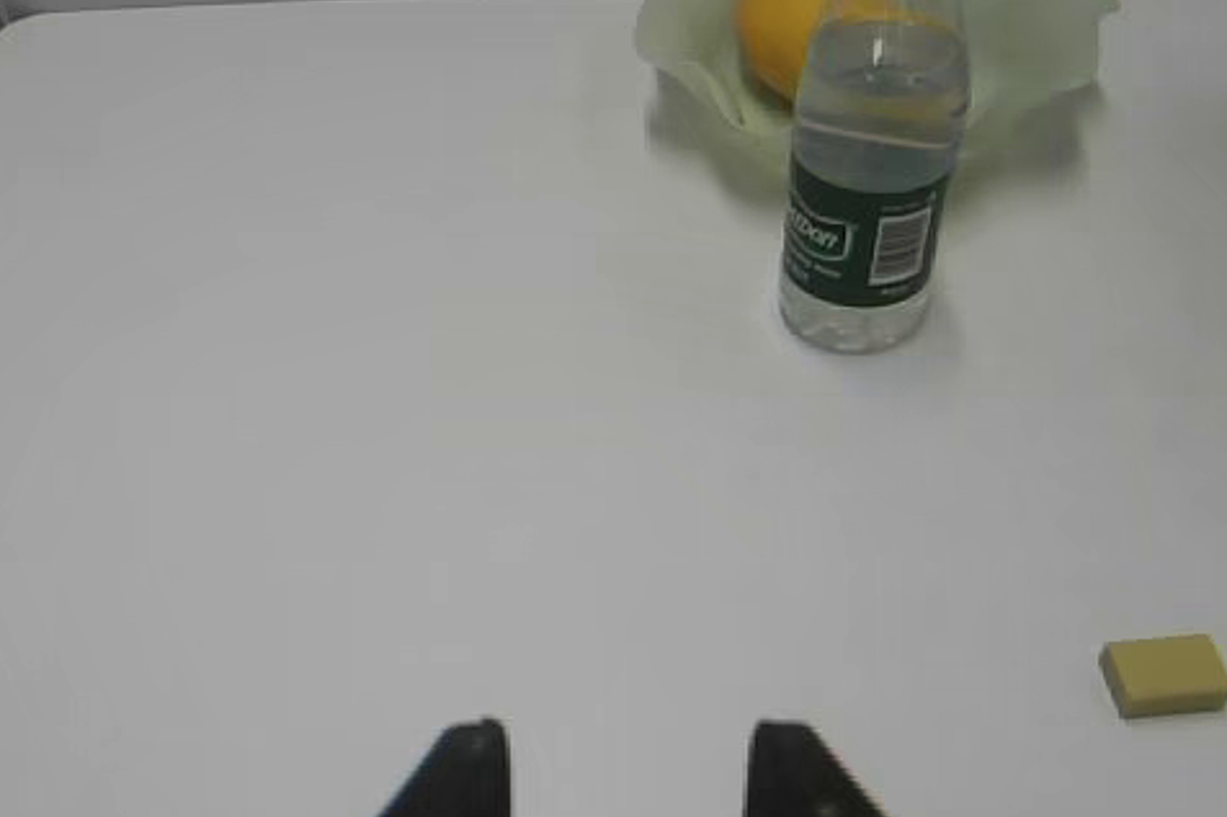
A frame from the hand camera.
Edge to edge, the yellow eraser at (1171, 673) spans 0.9 in.
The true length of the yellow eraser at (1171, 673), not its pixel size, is 1.4 in.
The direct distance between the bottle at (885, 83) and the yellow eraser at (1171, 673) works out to 8.1 in.
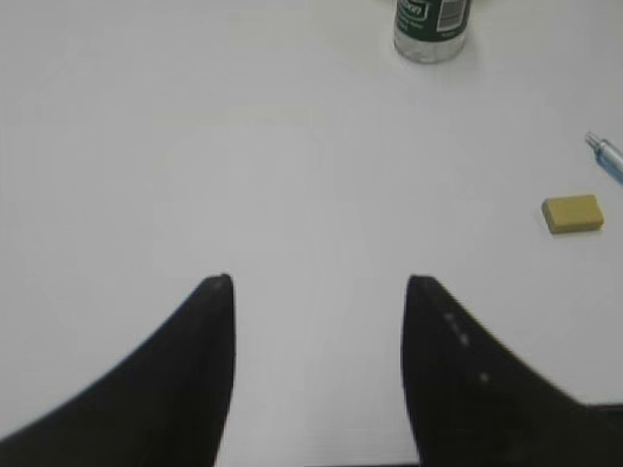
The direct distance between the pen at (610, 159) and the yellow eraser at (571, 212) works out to 2.3 in.
